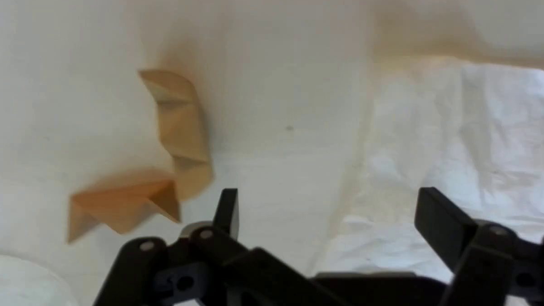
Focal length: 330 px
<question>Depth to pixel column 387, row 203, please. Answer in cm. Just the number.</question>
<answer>23.5</answer>
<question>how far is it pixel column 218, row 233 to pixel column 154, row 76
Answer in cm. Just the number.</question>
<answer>8.6</answer>
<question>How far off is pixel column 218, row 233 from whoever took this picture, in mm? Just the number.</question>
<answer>115</answer>
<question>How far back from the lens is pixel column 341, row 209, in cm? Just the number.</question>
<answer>23.3</answer>
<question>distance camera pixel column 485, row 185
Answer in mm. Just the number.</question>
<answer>241</answer>
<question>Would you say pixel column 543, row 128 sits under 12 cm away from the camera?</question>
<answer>No.</answer>
